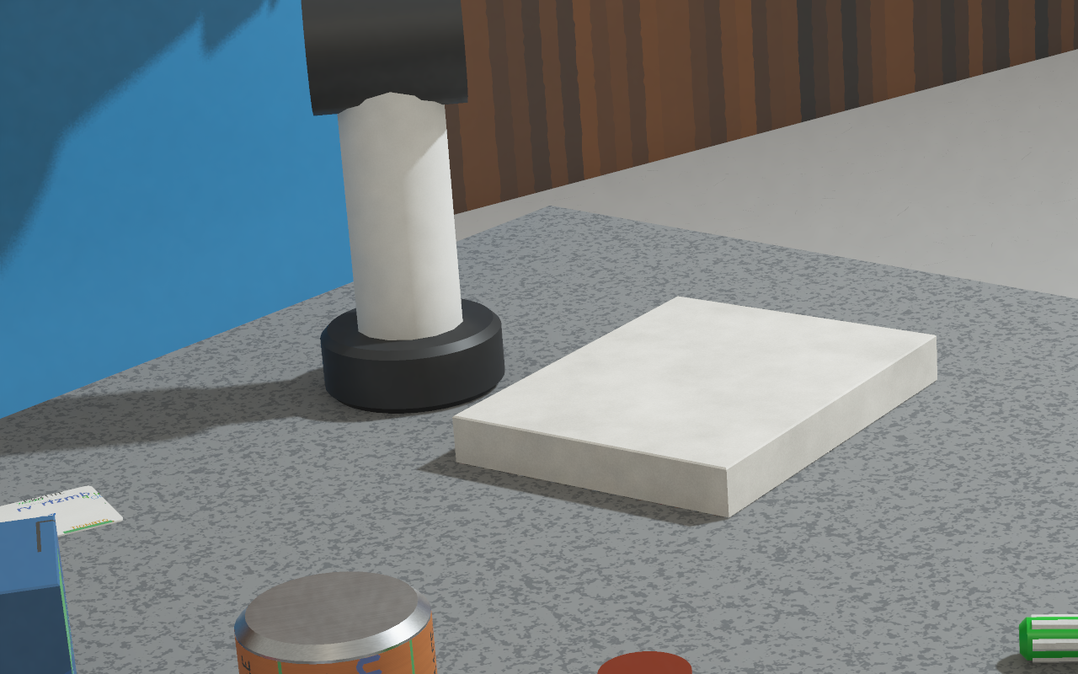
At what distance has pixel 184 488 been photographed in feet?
4.463

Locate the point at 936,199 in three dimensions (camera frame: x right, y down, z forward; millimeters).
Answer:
(613, -213, 4236)

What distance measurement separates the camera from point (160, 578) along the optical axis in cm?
125.6

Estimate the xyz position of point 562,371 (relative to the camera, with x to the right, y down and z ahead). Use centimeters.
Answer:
(1.2, 1.8, 140.8)

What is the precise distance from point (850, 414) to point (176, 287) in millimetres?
518

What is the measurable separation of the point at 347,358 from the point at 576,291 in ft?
0.718

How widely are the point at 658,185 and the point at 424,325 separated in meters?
2.996

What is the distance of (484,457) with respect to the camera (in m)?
1.353

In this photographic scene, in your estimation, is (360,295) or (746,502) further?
(360,295)

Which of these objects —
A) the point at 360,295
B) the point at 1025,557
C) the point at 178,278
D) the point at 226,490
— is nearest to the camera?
the point at 1025,557

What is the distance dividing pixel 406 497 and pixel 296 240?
1.564 feet

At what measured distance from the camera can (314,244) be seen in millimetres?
1787

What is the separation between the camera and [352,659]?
2.909 ft

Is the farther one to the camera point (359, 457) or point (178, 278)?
point (178, 278)

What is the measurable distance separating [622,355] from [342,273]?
427 millimetres

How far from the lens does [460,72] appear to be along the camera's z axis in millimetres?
1393

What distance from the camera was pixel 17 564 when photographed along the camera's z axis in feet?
3.468

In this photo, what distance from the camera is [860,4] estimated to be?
4748mm

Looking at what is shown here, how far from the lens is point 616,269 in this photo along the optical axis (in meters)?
1.650

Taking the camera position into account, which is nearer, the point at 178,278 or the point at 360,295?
the point at 360,295

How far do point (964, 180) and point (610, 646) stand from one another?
3253 mm

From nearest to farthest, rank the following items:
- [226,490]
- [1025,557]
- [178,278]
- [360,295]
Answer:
[1025,557] < [226,490] < [360,295] < [178,278]

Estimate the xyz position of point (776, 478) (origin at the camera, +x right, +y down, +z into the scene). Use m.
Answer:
(0.113, 0.067, 1.305)
